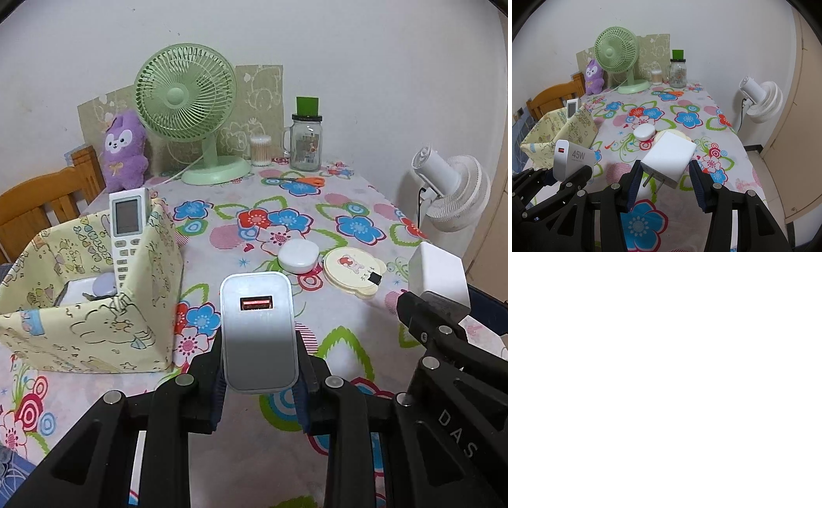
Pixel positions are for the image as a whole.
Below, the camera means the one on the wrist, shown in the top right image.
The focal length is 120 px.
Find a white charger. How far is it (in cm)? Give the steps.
Location: (670, 158)
Edges: (647, 153), (683, 173)
Size in the image = √((683 − 647)² + (173 − 153)²) = 41 px
Real size ≈ 3.8 cm
Depth = focal length × real size ÷ size in the image = 120 × 3.8 ÷ 41 = 11.1 cm
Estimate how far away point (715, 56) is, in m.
0.543
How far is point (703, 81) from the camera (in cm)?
64.6
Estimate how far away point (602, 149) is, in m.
0.257
